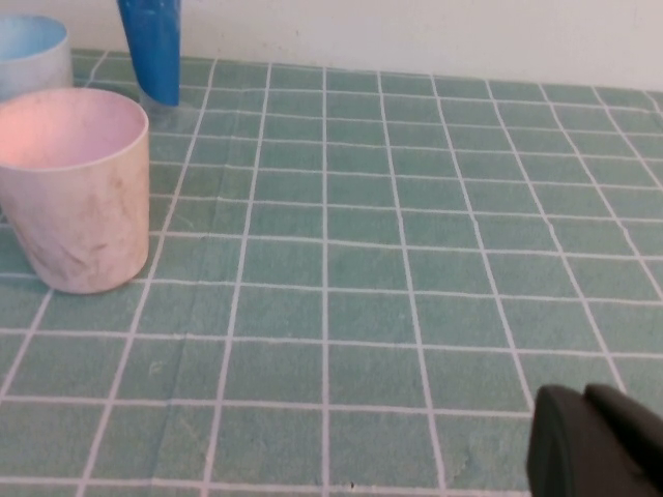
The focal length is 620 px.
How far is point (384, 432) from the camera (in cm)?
27.0
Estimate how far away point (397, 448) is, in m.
0.264
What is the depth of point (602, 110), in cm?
52.0
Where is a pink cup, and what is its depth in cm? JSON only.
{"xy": [75, 186], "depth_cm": 27.2}
